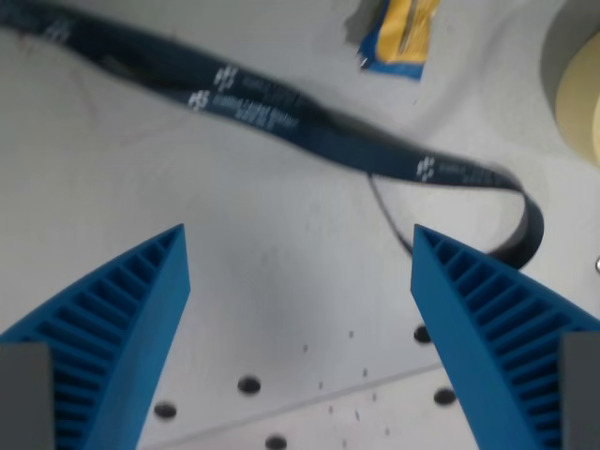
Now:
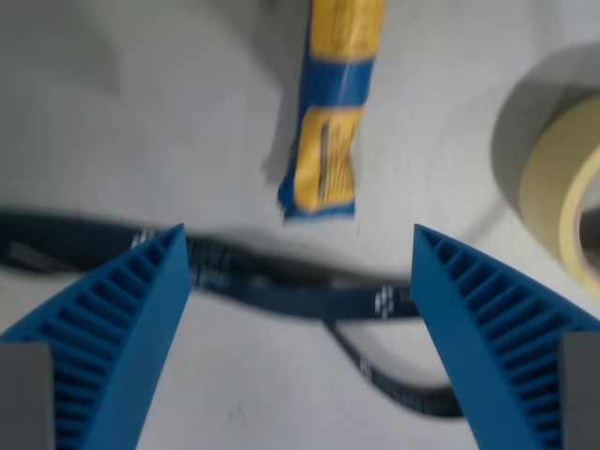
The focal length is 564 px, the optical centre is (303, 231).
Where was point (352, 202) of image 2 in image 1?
[422, 65]
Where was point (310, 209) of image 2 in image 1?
[388, 61]
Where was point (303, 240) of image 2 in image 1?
[365, 102]
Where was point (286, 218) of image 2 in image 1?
[364, 68]
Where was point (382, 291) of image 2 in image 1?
[425, 160]
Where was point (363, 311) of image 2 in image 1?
[405, 173]
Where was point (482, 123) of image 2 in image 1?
[542, 20]
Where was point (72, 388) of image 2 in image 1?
on the gripper
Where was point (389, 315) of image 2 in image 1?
[428, 180]
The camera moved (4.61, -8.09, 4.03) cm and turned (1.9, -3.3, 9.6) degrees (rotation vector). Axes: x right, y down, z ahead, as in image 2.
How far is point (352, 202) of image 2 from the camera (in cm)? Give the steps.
In image 1: (422, 65)
Lens distortion: small
Corrected for the turn = (422, 65) rotated by (-1.9, 3.3, -9.6) degrees = (427, 63)
Parallax in y = 63 − 202 = -139 px
Pixels from centre = 63 − 231 = -168 px
Depth = (focal length × move down − pixels from centre × move ahead) ÷ parallax = (564 × (-8.09) − (-168) × 4.03) ÷ (-139) = (-4562.76 − (-677.04)) ÷ (-139) = -3885.72 ÷ (-139) = 28.0 cm
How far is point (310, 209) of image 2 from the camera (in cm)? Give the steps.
In image 1: (388, 61)
Lens distortion: small
Corrected for the turn = (388, 61) rotated by (-1.9, 3.3, -9.6) degrees = (392, 65)
Parallax in y = 65 − 209 = -144 px
Pixels from centre = 65 − 231 = -166 px
Depth = (focal length × move down − pixels from centre × move ahead) ÷ parallax = (564 × (-8.09) − (-166) × 4.03) ÷ (-144) = (-4562.76 − (-668.98)) ÷ (-144) = -3893.78 ÷ (-144) = 27.0 cm
